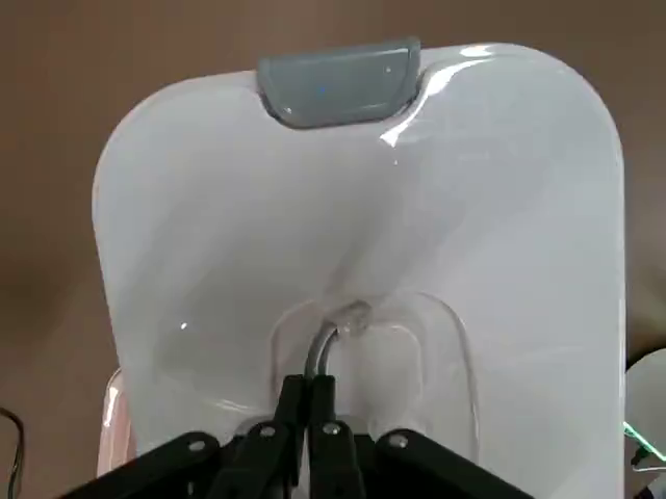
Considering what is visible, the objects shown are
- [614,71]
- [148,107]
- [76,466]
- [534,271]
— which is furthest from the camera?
[76,466]

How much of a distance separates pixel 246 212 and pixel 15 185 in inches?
15.57

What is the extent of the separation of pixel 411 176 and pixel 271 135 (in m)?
0.06

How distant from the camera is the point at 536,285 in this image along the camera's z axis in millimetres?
184

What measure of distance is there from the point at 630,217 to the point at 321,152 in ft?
1.67

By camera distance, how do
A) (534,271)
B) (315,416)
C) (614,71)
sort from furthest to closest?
1. (614,71)
2. (534,271)
3. (315,416)

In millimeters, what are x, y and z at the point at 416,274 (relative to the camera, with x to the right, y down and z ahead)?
(37, 11, 180)

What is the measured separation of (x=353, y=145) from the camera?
16.4 centimetres

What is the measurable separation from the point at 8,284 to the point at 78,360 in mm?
120

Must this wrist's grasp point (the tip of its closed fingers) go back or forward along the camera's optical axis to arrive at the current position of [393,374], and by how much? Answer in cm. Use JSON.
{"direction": "forward", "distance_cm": 2.8}

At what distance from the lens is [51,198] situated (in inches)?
16.90

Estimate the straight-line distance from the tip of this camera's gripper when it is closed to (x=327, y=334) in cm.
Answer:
2.9

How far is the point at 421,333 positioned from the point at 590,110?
116 millimetres

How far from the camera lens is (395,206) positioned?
17.3cm

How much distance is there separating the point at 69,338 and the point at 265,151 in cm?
46.4

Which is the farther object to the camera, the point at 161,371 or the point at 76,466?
the point at 76,466

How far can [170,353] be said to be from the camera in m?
0.17

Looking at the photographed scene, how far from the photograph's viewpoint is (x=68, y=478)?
0.56 metres

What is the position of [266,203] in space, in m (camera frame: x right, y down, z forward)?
(-0.028, -0.020, 0.168)

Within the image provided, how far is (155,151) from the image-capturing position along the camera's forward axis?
15.8cm

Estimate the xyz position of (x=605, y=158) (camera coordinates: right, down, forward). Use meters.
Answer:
(0.114, -0.039, 0.168)

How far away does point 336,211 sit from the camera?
0.17 meters

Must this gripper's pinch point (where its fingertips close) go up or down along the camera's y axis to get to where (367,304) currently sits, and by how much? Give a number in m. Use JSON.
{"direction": "up", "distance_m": 0.031}

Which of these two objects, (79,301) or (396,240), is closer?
(396,240)

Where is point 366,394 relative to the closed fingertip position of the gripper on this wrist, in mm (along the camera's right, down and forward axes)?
(23, 11, 28)

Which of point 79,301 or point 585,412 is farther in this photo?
point 79,301

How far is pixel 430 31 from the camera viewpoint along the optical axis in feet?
1.33
